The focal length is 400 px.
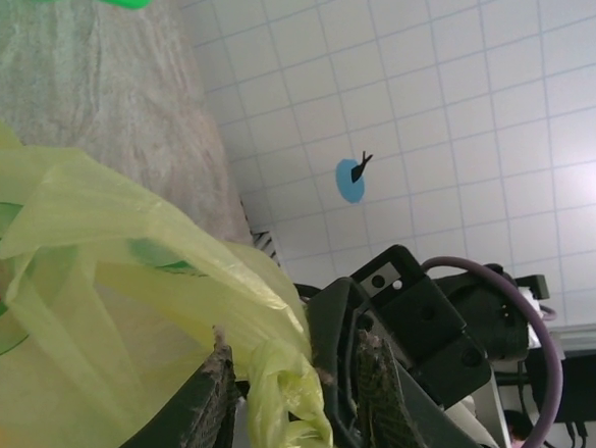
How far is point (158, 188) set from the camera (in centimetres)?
48.4

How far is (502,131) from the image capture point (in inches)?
25.88

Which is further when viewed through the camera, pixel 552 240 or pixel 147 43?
pixel 552 240

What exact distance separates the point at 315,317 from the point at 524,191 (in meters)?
0.660

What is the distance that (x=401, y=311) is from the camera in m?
0.180

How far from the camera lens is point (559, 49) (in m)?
0.603

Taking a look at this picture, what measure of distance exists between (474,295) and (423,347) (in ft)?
0.278

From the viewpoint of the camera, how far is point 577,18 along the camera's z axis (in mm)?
587

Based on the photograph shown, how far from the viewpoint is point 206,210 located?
0.587 metres

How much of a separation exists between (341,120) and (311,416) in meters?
0.650

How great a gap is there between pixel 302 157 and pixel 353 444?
26.23 inches

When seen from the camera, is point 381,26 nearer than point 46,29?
No

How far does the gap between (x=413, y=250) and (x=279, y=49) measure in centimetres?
43.6

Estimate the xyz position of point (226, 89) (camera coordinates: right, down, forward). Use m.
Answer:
(-0.130, -0.245, 0.726)

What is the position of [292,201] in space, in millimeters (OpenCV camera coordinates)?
(-10, -43, 775)

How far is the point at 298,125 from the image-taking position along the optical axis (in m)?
0.723

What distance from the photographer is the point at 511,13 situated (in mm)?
600

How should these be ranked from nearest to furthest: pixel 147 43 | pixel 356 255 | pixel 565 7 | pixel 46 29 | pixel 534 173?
pixel 46 29, pixel 147 43, pixel 565 7, pixel 534 173, pixel 356 255

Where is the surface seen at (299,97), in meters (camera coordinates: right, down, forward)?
(0.002, -0.223, 0.706)

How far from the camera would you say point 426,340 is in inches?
6.91

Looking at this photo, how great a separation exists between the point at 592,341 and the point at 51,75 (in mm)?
954

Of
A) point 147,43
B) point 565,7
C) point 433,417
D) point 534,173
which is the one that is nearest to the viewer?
point 433,417

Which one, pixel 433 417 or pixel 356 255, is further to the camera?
pixel 356 255
